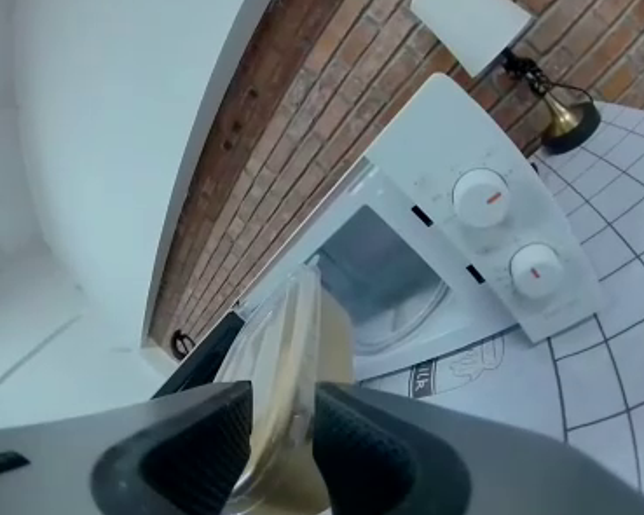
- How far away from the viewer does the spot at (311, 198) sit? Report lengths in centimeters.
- 78.9 centimeters
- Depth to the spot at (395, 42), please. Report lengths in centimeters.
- 49.6 centimeters
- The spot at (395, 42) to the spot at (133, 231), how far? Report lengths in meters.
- 1.272 meters
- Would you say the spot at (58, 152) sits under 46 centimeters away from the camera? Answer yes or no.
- no
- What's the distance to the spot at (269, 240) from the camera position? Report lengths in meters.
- 0.947 meters
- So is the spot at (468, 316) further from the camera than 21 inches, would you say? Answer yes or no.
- no
